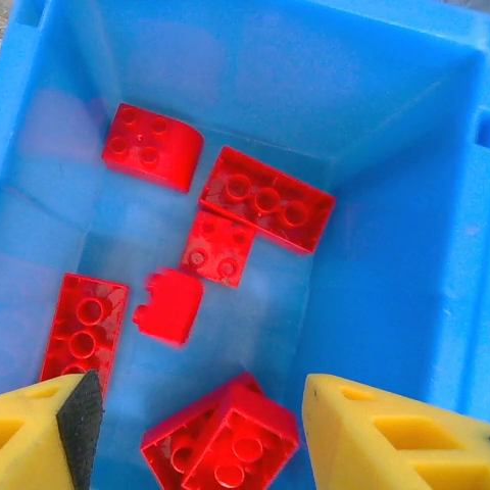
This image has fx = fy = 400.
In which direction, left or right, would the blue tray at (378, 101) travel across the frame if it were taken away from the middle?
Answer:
Right.
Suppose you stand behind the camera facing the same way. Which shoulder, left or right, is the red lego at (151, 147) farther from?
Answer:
Right.
